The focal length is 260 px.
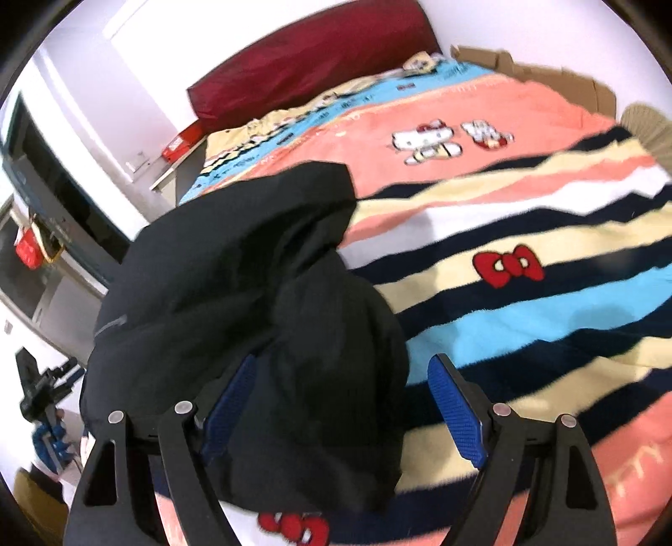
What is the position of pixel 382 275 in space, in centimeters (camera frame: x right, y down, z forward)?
(4.6, -1.2, 29.1)

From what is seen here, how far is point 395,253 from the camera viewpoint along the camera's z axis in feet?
0.996

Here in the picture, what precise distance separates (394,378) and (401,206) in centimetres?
26.8

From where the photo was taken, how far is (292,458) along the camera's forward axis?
114 mm

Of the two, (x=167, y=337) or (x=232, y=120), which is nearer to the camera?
(x=167, y=337)

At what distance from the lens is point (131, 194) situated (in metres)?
1.016

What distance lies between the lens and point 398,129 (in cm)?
55.2

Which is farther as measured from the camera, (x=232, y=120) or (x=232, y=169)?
(x=232, y=120)

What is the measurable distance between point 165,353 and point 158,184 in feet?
5.053

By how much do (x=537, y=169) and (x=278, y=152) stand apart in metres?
0.789

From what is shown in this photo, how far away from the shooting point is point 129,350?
0.161 meters

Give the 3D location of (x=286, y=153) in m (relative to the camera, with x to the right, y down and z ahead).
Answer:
(-0.182, -0.435, 0.754)

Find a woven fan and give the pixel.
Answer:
[647,126]

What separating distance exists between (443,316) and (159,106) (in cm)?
212.0

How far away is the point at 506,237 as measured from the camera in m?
0.242

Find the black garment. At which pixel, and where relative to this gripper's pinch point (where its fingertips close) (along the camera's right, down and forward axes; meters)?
[252, 273], offset (-0.066, -0.046, 0.050)

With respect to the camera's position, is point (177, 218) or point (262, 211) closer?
point (262, 211)

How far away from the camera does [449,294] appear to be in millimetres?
232

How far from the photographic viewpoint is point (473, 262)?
0.797 ft
